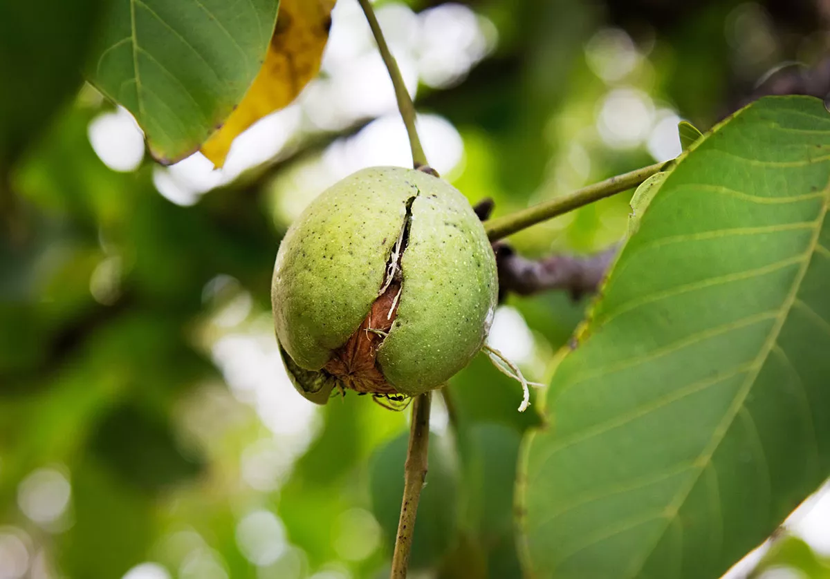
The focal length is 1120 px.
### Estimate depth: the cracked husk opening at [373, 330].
0.218 meters.

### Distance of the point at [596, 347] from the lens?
0.217 meters.

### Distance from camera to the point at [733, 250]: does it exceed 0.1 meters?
Yes.

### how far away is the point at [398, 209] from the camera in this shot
0.224 meters.

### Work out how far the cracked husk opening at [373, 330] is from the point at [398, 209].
0.025 meters.

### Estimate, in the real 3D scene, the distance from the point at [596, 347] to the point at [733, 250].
0.032 meters.

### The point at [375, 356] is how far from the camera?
0.221 meters.

